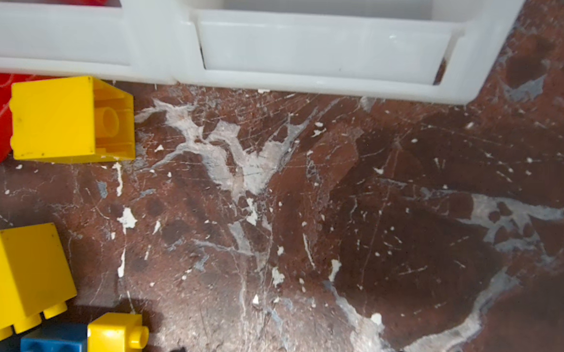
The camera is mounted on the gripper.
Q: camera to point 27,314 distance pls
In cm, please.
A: around 14.6 centimetres
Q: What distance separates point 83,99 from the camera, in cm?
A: around 14.2 centimetres
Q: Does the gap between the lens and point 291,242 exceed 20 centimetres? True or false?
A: false
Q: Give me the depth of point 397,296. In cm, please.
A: around 15.6 centimetres
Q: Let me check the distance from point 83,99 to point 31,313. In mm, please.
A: around 92 millimetres
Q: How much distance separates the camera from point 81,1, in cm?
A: around 16.2 centimetres
